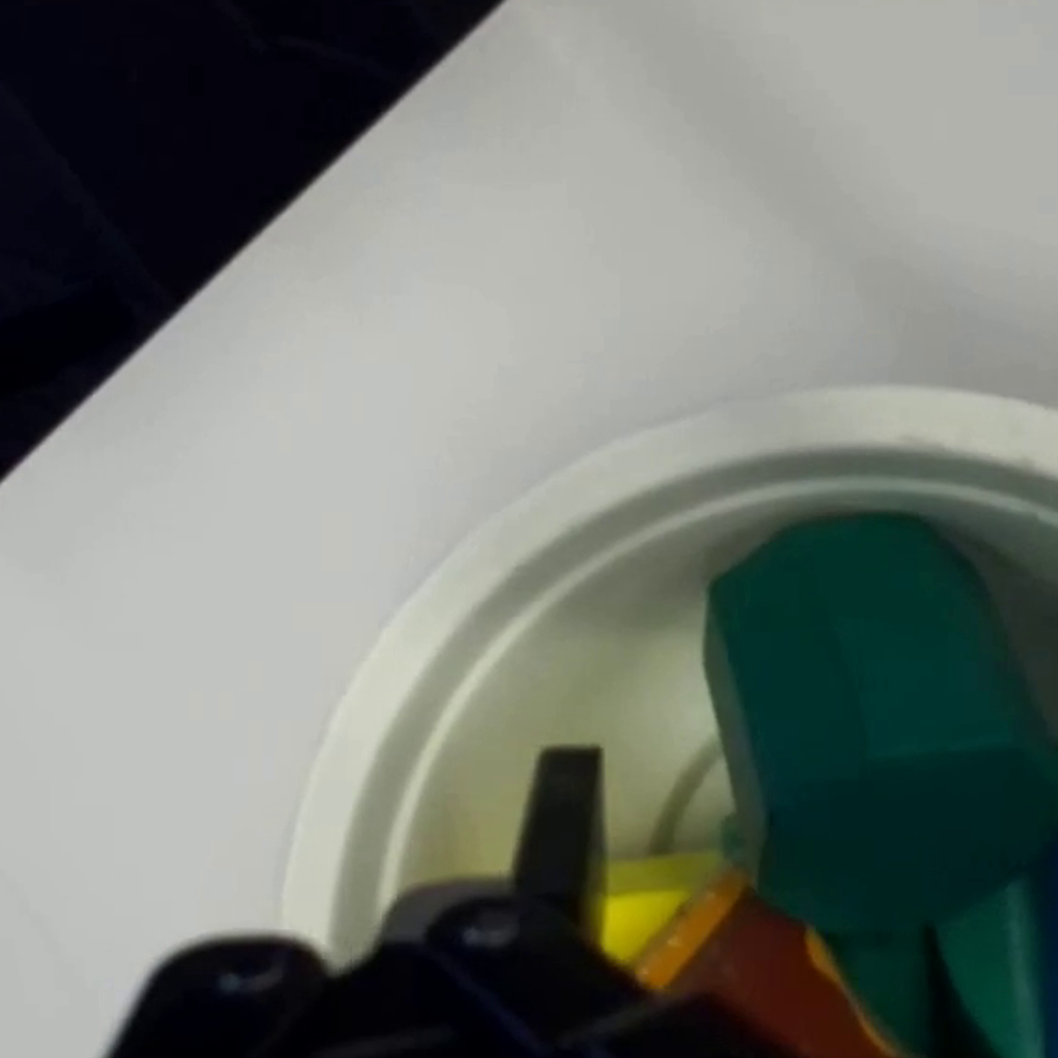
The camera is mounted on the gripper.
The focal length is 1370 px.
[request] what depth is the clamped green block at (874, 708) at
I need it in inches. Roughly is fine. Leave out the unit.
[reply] 6
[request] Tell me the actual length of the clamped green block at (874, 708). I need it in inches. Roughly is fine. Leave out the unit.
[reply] 2
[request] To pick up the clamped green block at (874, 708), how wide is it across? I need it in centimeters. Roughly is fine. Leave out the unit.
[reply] 4
